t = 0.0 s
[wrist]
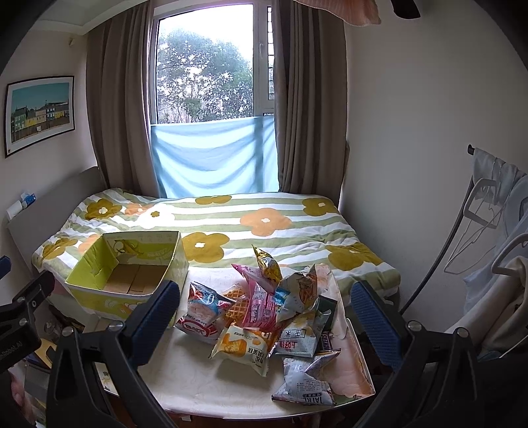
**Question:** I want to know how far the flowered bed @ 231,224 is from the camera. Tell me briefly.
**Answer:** Around 115.6 cm.

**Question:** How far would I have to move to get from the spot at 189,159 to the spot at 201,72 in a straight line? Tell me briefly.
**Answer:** Estimated: 78.8 cm.

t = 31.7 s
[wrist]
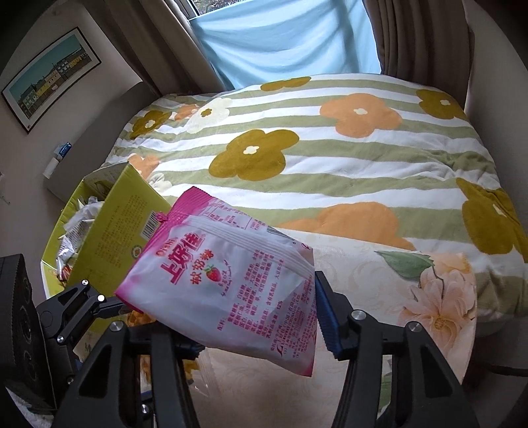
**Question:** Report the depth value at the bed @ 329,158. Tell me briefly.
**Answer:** Looks like 51.9 cm.

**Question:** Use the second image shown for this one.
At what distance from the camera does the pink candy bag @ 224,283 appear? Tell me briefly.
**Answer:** Roughly 8.5 cm.

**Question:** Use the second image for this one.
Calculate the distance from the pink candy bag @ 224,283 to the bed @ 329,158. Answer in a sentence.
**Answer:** I'd say 52.1 cm.

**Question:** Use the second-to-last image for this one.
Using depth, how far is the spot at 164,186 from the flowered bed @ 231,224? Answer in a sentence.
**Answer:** It comes to 97.6 cm.

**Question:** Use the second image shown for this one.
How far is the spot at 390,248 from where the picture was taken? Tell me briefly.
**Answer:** Close to 19.5 cm.

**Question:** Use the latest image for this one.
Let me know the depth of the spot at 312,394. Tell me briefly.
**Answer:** Close to 13.4 cm.

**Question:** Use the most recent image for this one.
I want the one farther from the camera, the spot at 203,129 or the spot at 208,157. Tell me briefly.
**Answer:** The spot at 203,129.

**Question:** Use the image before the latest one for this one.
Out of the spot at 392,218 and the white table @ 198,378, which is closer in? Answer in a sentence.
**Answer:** The white table @ 198,378 is nearer.

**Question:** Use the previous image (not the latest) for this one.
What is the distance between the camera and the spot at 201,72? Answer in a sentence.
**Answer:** That's 126.4 cm.

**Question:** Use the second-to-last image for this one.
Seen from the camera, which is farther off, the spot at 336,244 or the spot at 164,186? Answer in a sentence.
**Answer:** The spot at 164,186 is the more distant one.

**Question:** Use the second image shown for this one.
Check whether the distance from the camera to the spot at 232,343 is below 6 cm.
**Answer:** Nope

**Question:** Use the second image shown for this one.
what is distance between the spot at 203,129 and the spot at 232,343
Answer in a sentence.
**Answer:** My estimate is 94.8 cm.

